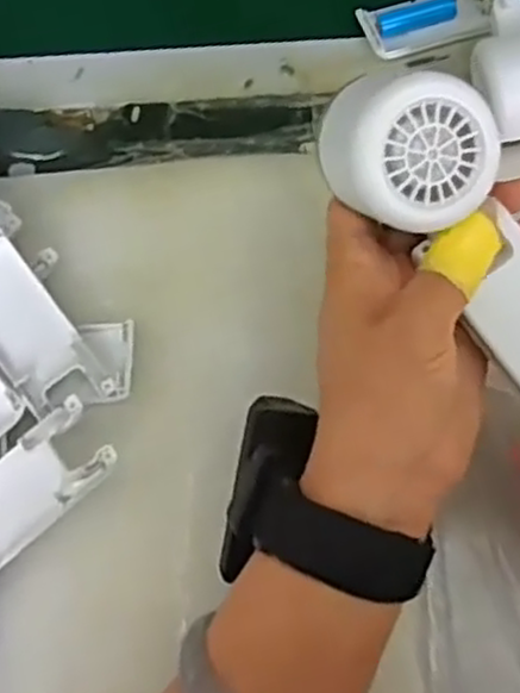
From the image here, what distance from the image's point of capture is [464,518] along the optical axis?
397mm

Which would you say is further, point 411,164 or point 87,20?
point 87,20

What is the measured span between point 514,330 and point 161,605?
200 mm

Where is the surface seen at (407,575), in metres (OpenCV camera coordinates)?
(0.055, 0.082, 0.326)

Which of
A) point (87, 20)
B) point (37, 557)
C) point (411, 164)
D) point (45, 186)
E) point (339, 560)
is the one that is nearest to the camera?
point (411, 164)

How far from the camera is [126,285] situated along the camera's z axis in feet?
1.45

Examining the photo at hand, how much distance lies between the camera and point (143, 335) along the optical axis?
17.00 inches

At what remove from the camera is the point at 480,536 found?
39.4cm

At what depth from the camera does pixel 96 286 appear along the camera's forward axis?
1.456 feet

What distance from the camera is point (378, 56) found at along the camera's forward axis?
47.7cm

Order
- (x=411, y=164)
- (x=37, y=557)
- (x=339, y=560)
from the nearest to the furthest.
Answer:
(x=411, y=164) → (x=339, y=560) → (x=37, y=557)

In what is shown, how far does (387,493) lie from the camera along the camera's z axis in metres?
0.30

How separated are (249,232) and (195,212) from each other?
0.04m

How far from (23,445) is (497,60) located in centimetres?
30.3

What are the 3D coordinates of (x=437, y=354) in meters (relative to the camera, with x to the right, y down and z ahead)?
(0.063, 0.002, 0.297)

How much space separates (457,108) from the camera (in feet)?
0.93

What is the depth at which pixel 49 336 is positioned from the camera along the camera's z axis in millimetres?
432

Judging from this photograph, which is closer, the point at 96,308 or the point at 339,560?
the point at 339,560

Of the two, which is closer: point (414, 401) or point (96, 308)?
point (414, 401)

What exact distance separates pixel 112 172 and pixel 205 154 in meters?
0.06

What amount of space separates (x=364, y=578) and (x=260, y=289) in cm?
15.9

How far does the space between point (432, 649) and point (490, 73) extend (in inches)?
10.92

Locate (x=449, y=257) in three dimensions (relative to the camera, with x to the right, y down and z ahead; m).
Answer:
(0.070, -0.033, 0.306)
